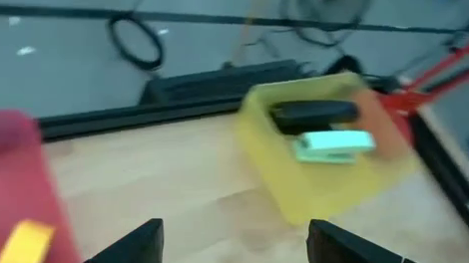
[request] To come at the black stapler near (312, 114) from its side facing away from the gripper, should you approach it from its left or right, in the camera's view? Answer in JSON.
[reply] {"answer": "right"}
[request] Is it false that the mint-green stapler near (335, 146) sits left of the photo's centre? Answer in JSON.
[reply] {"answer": "yes"}
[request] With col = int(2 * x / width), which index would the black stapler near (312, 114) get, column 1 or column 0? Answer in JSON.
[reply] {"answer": "column 1"}
